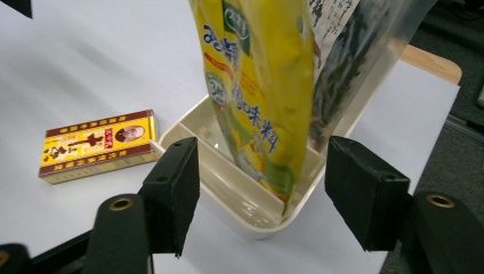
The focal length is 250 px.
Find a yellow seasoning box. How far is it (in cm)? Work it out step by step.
Location: (93, 147)
Endpoints: (41, 158), (155, 135)
Apparent size = sqrt((155 - 41)^2 + (158 - 135)^2) = 116 px
Actual size ≈ 12.1 cm
Distance = focal length * actual size / apparent size = 250 * 12.1 / 116 = 26.1 cm
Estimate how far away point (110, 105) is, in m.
0.330
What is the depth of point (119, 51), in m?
0.386
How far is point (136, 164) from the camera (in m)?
0.282
